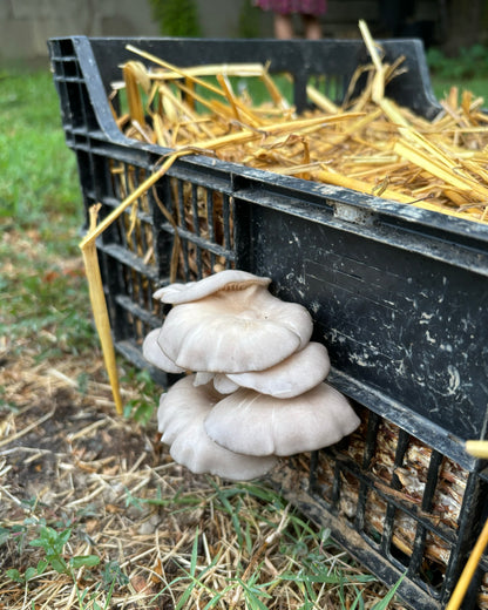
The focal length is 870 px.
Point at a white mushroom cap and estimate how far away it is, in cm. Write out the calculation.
Location: (280, 421)
Edges: (205, 426), (358, 418)
Apparent size = √((358 - 205)² + (426 - 418)²) = 153 px
Physical size ≈ 10.0 cm
Distance from the camera = focal length · physical size / apparent size = 870 · 10.0 / 153 = 56.9 cm
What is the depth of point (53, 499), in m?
0.73
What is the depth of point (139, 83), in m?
0.86
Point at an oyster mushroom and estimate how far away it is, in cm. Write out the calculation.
Location: (230, 324)
Edges: (164, 322), (311, 327)
Apparent size = √((311 - 164)² + (327 - 322)²) = 147 px
Physical size ≈ 9.9 cm
Distance from the camera = focal length · physical size / apparent size = 870 · 9.9 / 147 = 58.6 cm
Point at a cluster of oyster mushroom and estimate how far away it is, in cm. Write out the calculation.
Location: (242, 378)
Edges: (185, 284), (286, 453)
Apparent size = √((286 - 185)² + (453 - 284)²) = 197 px
Physical size ≈ 13.2 cm
Distance from the camera = focal length · physical size / apparent size = 870 · 13.2 / 197 = 58.3 cm
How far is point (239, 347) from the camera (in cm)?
56.4
